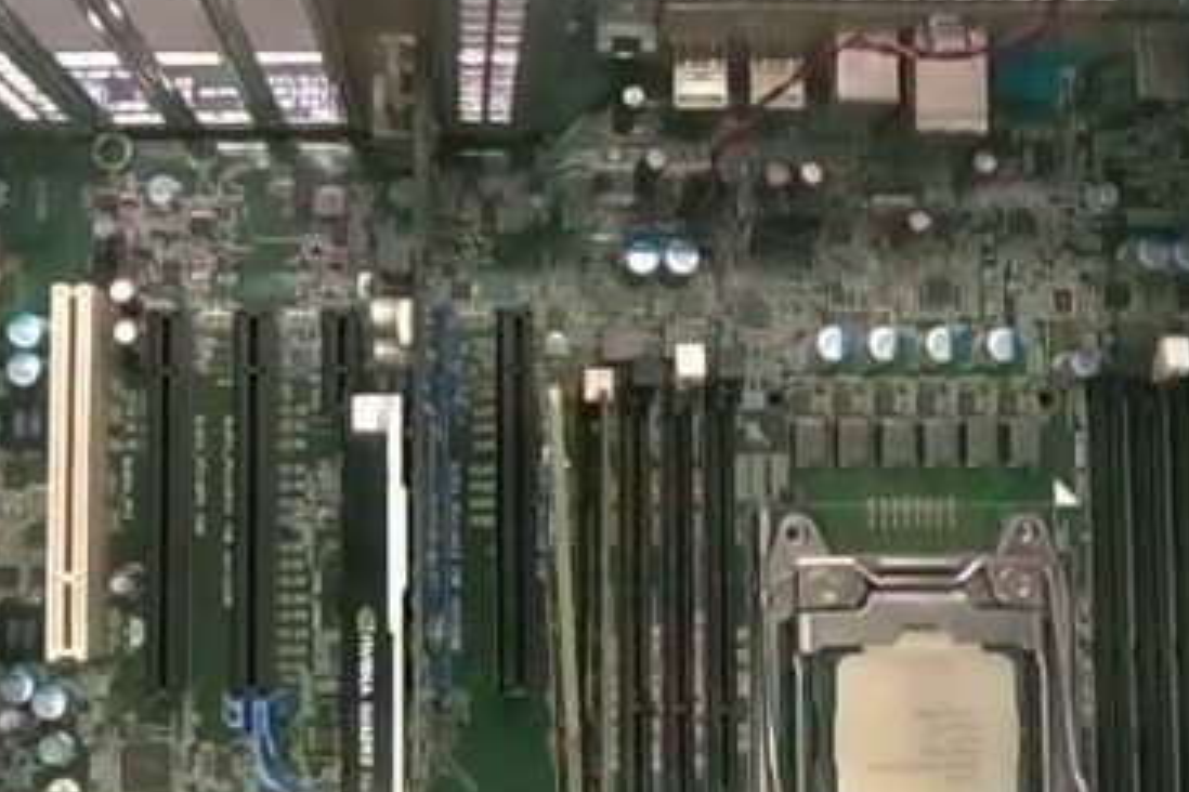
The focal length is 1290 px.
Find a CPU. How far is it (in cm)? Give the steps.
Location: (917, 725)
Endpoints: (833, 736), (1021, 736)
Size in the image = 1021 - 833 = 188 px
Real size ≈ 4.5 cm
Depth = focal length × real size / size in the image = 1290 × 4.5 / 188 = 30.9 cm
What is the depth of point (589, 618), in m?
0.299
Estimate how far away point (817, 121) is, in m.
0.305
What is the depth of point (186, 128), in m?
0.306
